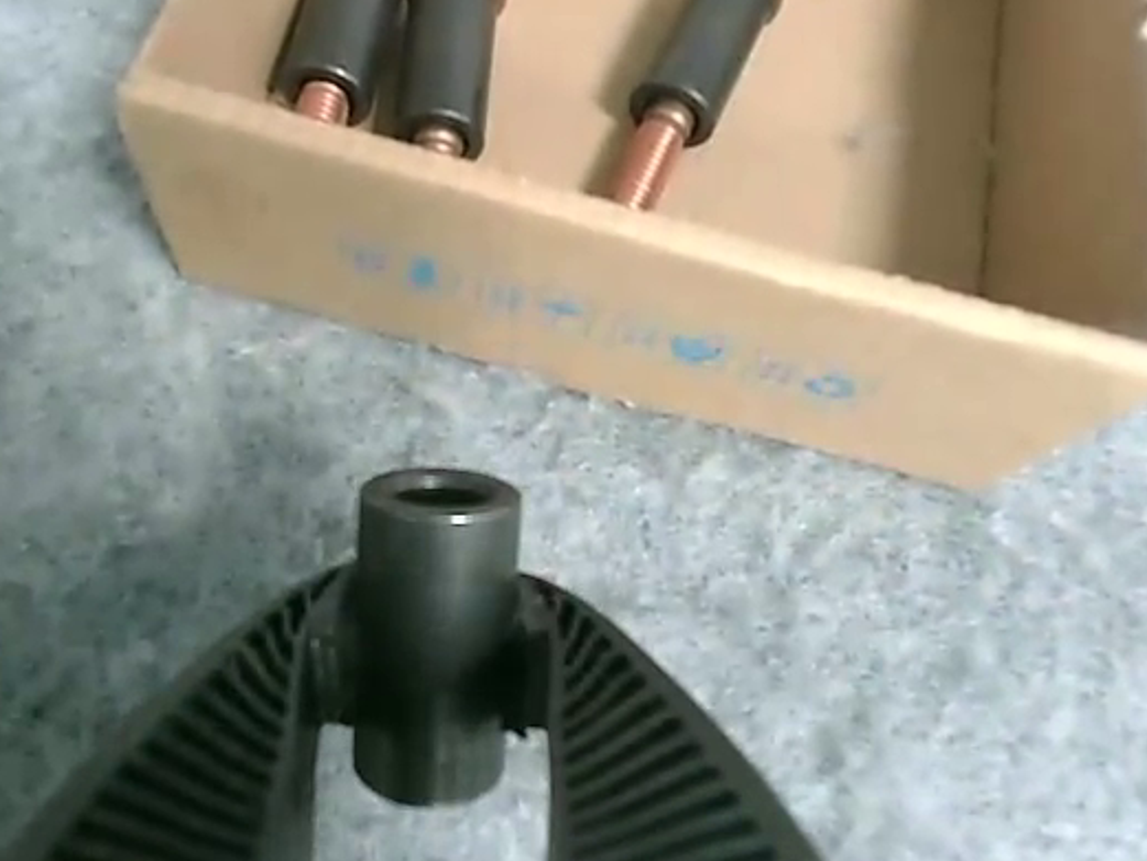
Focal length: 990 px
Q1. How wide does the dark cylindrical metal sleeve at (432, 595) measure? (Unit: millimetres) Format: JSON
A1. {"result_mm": 18}

